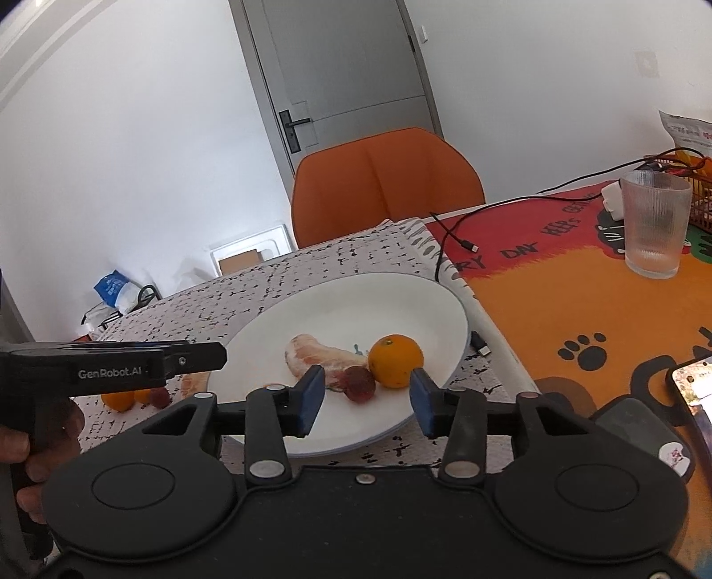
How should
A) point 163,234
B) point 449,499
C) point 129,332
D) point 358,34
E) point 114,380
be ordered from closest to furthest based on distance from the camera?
point 449,499, point 114,380, point 129,332, point 358,34, point 163,234

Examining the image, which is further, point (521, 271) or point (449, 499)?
point (521, 271)

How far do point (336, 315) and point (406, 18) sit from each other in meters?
1.788

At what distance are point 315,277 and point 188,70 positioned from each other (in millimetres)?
1705

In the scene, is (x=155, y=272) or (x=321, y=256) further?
(x=155, y=272)

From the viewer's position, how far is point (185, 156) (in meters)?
1.518

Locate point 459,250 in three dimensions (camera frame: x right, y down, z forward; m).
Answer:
(0.122, -0.056, 0.421)

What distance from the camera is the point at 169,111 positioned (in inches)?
54.57

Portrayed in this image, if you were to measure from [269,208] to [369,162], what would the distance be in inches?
41.25

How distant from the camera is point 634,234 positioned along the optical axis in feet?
0.849

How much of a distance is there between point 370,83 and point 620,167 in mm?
1343

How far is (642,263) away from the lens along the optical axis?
0.849ft

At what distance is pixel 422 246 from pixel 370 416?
27.3cm

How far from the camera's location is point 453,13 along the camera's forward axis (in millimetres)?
912

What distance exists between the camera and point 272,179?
64.78 inches

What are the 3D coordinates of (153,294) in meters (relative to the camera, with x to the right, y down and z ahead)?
(-1.317, 0.003, 1.754)

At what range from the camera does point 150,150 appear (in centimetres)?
146.1

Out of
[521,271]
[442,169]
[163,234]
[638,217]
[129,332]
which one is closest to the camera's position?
[638,217]

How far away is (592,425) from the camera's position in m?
0.064

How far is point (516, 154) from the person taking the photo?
100.1 cm

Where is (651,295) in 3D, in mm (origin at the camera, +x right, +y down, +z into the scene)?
(274, 2, 231)

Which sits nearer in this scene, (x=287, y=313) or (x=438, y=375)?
(x=438, y=375)

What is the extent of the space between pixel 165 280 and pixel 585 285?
2112 mm
